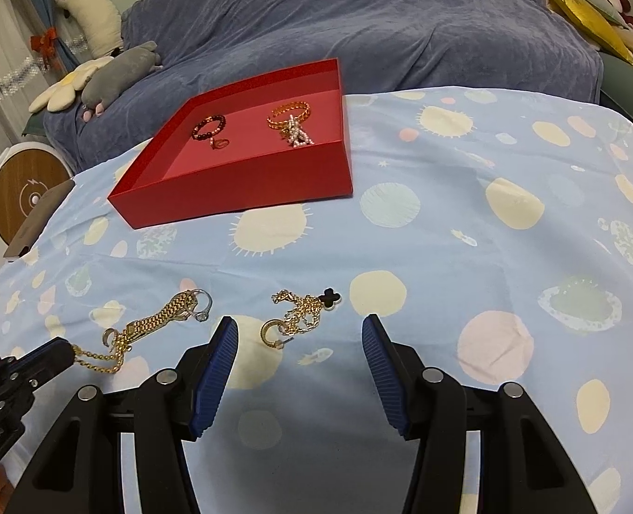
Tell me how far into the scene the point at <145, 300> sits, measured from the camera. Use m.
Approx. 0.203 metres.
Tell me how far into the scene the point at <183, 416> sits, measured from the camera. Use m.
Approx. 0.061 metres.
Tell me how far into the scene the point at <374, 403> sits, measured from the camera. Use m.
Approx. 0.131 metres.
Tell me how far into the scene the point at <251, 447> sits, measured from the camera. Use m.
Approx. 0.127 metres.
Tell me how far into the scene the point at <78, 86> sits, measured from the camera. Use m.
Approx. 0.761 metres.
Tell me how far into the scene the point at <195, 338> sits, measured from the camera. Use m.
Approx. 0.175 metres.
